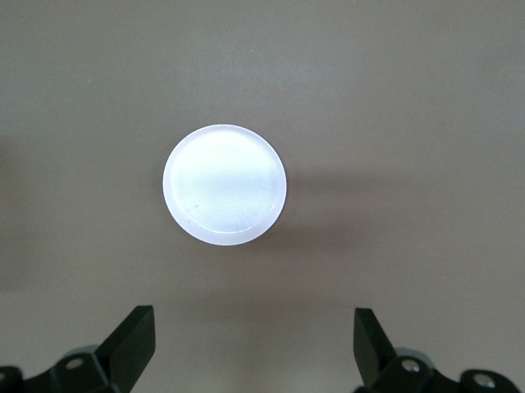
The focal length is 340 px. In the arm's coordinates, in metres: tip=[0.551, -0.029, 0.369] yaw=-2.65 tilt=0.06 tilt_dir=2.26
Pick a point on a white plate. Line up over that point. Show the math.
White plate: pixel (223, 182)
Going straight down, the gripper lands at: (267, 190)
Offset right in the image ≈ -0.067 m
Offset up in the image ≈ 0.013 m
Image right, in the arm's axes = (cos(yaw), sin(yaw)) = (cos(-2.65), sin(-2.65)) = (-0.882, -0.472)
Image up, in the arm's axes = (-sin(yaw), cos(yaw)) = (0.472, -0.882)
Move = offset right · image right + offset up · image up = -0.067 · (-0.882, -0.472) + 0.013 · (0.472, -0.882) = (0.065, 0.020) m
Target = tip + move = (0.551, -0.029) + (0.065, 0.020) = (0.616, -0.009) m
Length of the move = √(0.065² + 0.020²) = 0.068 m
Already lined up (within 0.02 m)? 0.068 ≥ 0.02, so no
